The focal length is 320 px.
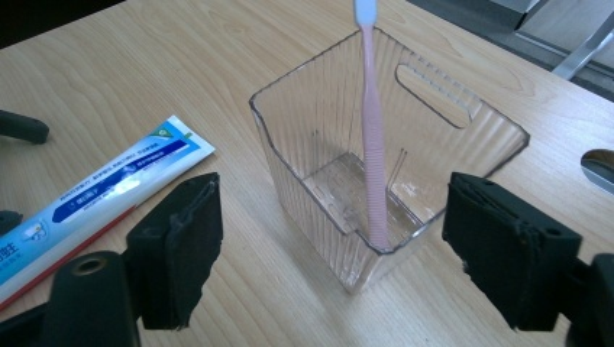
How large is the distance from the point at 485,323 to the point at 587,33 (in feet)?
5.38

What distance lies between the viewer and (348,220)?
0.24m

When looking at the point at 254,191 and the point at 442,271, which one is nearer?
the point at 442,271

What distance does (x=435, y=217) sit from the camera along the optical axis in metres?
0.13

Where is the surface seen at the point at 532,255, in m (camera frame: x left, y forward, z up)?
(-0.047, 0.065, -0.017)

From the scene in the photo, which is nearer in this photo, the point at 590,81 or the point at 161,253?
the point at 161,253

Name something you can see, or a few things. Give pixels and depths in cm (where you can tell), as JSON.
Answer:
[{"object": "pink toothbrush", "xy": [372, 152], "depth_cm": 19.5}, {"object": "clear ribbed plastic box", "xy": [329, 188]}]

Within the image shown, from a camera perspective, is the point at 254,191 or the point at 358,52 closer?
the point at 358,52

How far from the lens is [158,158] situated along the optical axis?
0.851 feet

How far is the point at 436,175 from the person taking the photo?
204 mm

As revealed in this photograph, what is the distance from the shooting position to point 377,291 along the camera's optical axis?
0.712 feet

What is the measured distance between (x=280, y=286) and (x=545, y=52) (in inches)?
59.58

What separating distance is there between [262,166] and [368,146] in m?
0.11

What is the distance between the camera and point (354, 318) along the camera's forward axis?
20.8 cm

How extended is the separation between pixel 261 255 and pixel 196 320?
60 mm

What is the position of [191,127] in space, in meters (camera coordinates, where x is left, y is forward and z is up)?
(0.110, 0.302, 0.043)

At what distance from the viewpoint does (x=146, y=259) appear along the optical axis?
0.06 m

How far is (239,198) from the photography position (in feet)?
0.85
